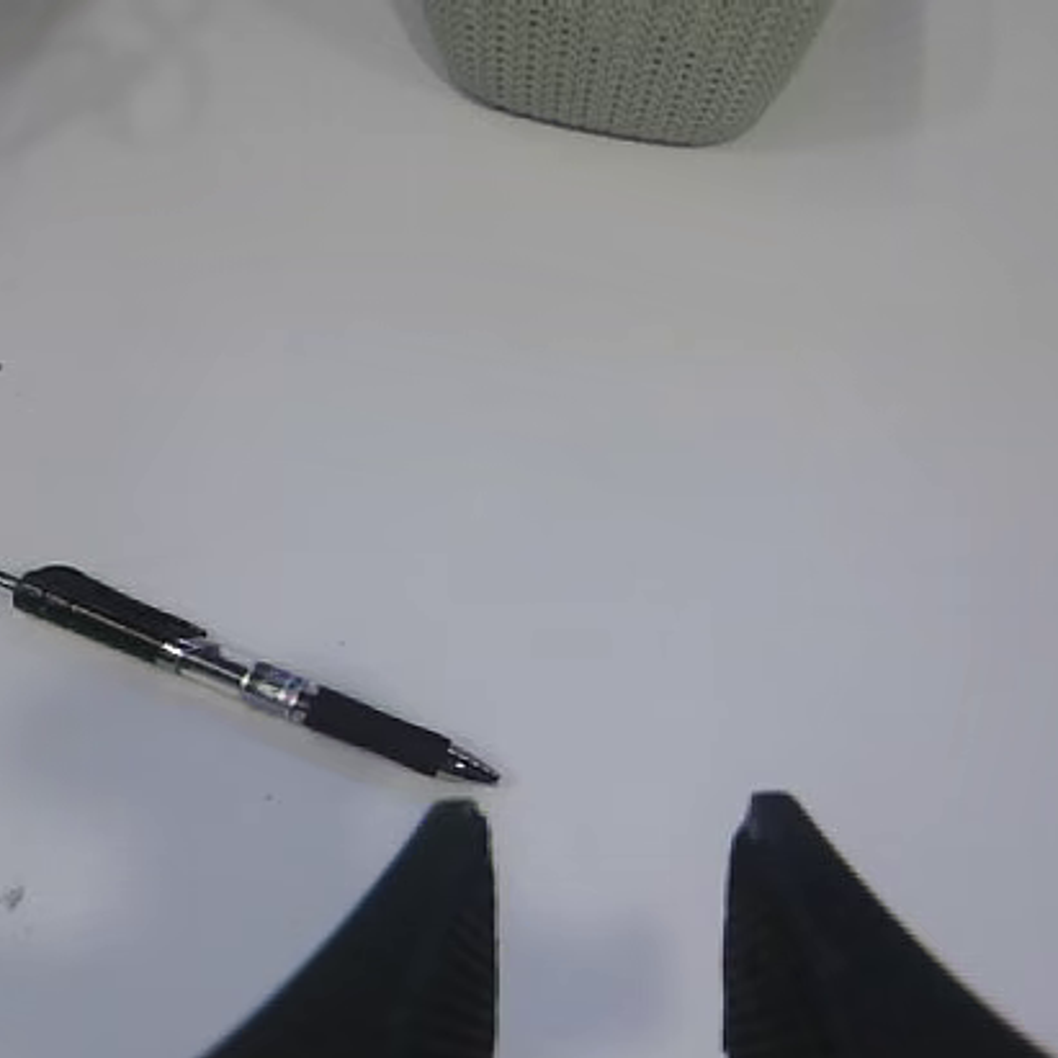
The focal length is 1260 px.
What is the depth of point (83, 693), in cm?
33.7
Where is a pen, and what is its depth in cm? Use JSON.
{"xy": [65, 598], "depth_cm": 33.9}
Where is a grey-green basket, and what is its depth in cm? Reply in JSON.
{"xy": [649, 70], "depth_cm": 42.4}
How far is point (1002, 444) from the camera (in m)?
0.425
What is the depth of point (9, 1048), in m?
0.297
